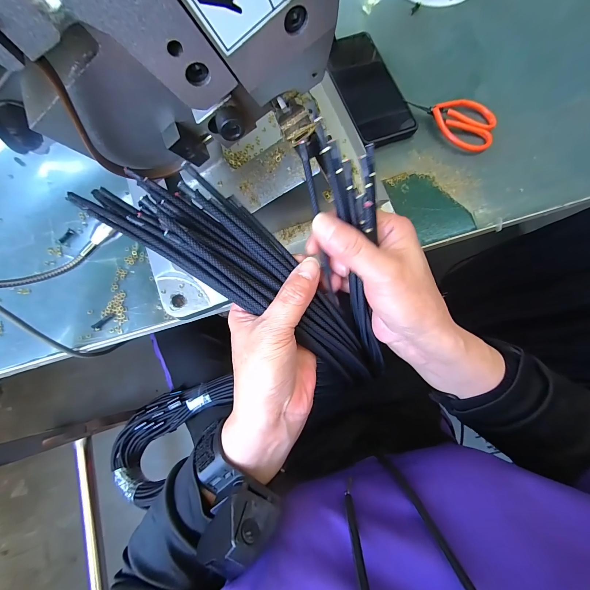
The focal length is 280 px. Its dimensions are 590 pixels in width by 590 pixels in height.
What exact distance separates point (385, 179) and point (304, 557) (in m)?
0.360

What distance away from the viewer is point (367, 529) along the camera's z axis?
0.513 ft

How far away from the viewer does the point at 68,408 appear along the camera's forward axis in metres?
1.052

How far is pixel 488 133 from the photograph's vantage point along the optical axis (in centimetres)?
35.4

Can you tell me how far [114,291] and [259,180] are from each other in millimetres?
203

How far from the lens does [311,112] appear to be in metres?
0.184

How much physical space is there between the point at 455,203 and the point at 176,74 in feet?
1.085

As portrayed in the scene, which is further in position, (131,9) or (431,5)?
(431,5)

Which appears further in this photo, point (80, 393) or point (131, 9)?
point (80, 393)

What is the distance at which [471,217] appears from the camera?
1.104 feet

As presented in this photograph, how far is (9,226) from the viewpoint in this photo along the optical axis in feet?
1.056

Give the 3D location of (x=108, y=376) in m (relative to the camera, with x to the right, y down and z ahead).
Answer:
(-0.739, 0.323, 1.107)

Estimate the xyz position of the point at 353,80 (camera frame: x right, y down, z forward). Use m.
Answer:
(0.076, -0.279, 0.363)

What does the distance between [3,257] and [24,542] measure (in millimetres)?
1216

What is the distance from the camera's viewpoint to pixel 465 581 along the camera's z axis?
126 mm

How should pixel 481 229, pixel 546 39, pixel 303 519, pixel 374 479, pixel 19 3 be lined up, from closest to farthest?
pixel 19 3, pixel 303 519, pixel 374 479, pixel 481 229, pixel 546 39

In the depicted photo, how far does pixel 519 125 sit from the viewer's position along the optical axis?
0.364m

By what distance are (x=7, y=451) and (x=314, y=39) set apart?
1.382 m

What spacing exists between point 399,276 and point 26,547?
1.500m

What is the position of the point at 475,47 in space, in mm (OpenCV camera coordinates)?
(252, -346, 391)

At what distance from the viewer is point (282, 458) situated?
19.8 centimetres

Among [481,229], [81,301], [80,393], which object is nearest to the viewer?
[81,301]

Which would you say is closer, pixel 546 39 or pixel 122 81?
pixel 122 81
